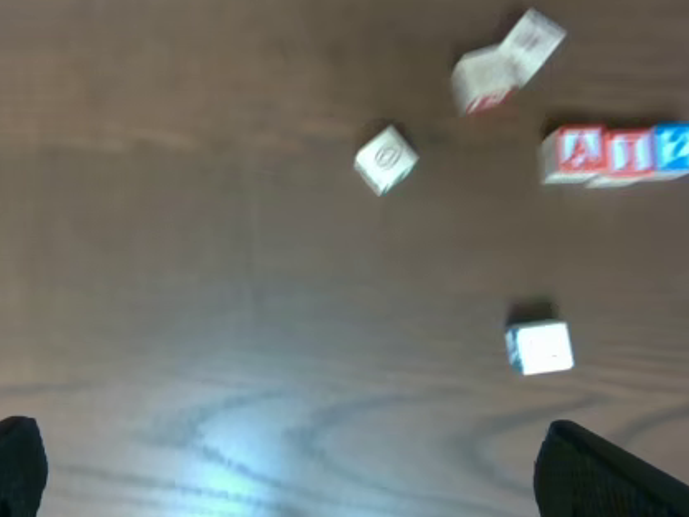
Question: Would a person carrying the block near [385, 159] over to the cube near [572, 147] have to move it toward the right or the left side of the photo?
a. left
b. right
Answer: b

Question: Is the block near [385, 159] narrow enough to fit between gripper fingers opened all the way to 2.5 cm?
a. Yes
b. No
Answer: b

